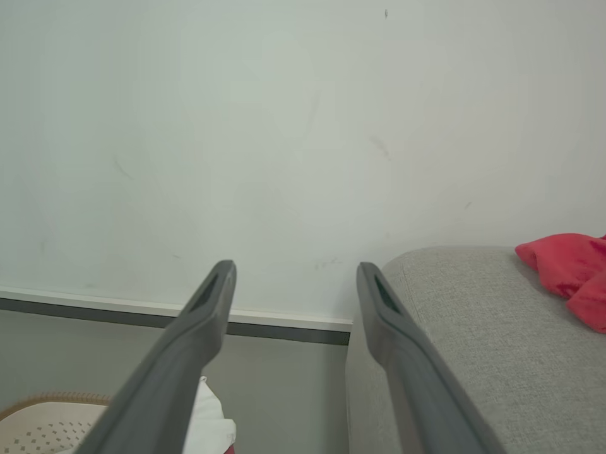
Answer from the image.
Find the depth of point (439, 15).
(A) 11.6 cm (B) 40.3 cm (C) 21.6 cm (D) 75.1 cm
B
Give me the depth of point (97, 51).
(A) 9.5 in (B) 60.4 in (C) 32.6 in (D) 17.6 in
D
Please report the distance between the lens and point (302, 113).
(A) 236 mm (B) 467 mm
B
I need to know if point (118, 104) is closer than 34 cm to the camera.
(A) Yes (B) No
B
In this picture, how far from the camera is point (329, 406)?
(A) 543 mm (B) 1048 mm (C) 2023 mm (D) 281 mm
A
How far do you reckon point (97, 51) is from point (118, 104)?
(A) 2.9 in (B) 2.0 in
A
